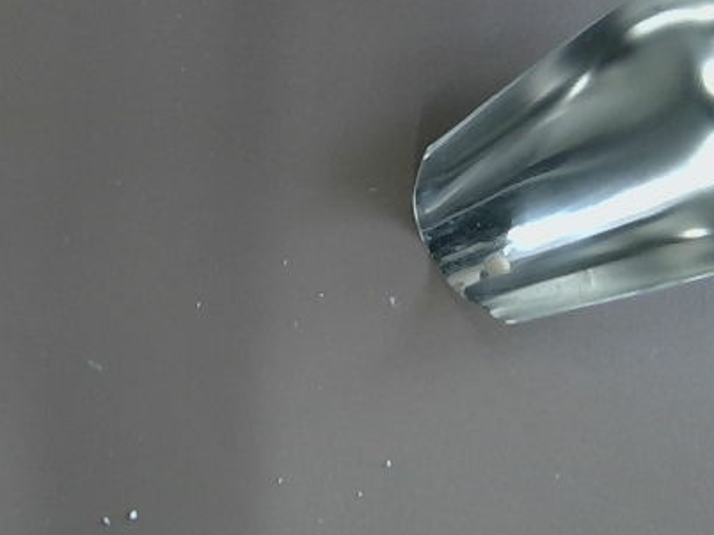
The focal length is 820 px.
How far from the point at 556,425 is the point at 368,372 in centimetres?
7.6

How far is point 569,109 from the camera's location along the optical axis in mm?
290

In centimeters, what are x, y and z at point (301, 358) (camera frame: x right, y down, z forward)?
(-2.2, 3.5, 32.0)

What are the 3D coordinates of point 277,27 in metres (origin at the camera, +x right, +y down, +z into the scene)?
(-0.030, -0.092, 0.310)

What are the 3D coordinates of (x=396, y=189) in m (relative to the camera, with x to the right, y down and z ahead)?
(0.015, -0.030, 0.316)

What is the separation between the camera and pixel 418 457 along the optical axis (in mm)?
324

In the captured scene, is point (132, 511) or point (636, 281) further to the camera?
point (132, 511)

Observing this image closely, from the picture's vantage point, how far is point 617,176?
0.964 ft

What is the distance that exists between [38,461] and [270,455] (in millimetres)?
92

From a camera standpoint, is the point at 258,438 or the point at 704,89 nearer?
the point at 704,89

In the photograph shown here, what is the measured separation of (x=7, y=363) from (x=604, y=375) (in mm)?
232

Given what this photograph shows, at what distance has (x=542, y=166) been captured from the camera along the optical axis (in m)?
0.294

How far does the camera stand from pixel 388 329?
0.320 metres

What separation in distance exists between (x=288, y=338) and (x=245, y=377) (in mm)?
23

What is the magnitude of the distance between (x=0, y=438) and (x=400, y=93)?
8.14 inches

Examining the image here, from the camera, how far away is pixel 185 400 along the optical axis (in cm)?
32.0

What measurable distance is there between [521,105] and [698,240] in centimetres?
7.7

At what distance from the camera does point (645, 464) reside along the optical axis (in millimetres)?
326

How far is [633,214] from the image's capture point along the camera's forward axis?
295mm

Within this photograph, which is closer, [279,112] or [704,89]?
[704,89]

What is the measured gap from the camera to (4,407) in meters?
0.319
